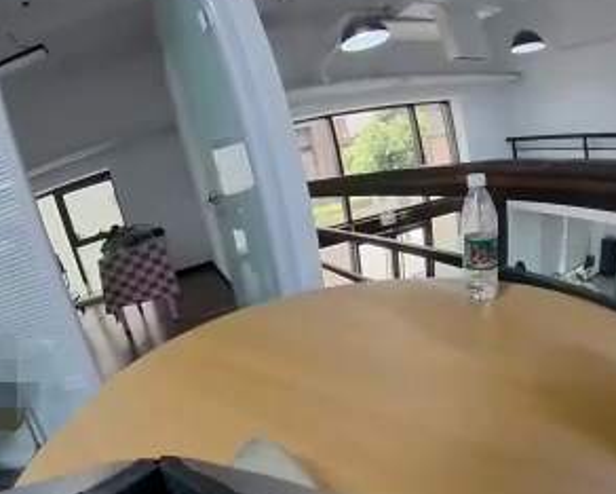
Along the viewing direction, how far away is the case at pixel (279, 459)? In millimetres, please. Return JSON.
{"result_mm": 269}
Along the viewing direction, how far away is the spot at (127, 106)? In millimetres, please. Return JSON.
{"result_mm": 3162}
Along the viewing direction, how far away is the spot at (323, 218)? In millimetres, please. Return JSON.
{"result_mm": 5081}
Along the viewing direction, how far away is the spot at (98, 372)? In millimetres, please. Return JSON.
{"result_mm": 1050}
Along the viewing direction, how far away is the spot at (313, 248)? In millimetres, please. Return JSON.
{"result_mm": 1344}
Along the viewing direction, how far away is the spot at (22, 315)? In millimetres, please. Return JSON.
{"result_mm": 874}
